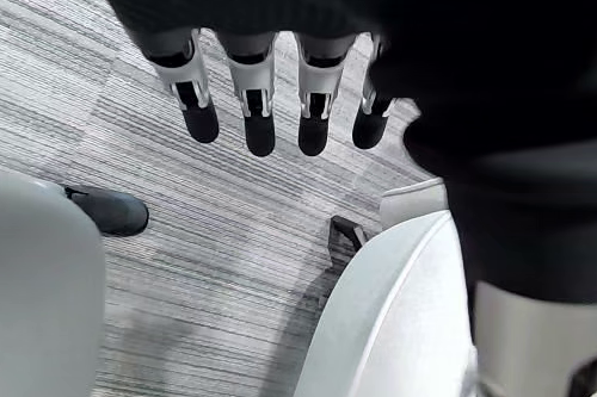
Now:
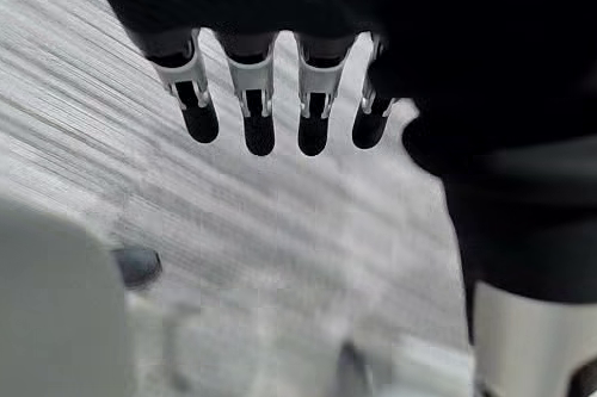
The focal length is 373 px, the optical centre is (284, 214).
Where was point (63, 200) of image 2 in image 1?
[39, 80]
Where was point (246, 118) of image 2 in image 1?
on the gripper
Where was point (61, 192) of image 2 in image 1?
[36, 72]
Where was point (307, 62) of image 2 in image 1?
on the gripper
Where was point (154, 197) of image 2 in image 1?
[132, 77]
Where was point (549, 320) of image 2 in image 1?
on the gripper
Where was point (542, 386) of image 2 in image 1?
on the gripper
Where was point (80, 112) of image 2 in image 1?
out of view
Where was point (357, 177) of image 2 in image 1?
hidden
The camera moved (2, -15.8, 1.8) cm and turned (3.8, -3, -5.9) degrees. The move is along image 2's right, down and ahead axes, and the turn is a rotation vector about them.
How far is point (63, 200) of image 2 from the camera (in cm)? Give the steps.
Match in image 1: (39, 80)
Lens distortion: small
Corrected for the turn = (39, 80) rotated by (-3.8, 3, 5.9) degrees = (84, 89)
Shift in y = 89 - 200 = -111 px
Pixels from centre = 89 - 214 = -125 px
Depth = (focal length × move down - pixels from centre × move ahead) / shift = (373 × (-15.8) - (-125) × 1.8) / (-111) = (-5893.4 - (-225)) / (-111) = -5668.4 / (-111) = 51.1 cm
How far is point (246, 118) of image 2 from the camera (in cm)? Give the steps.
Match in image 1: it moves with the camera, so can't triangulate
Depth by eye ≈ 17.4 cm
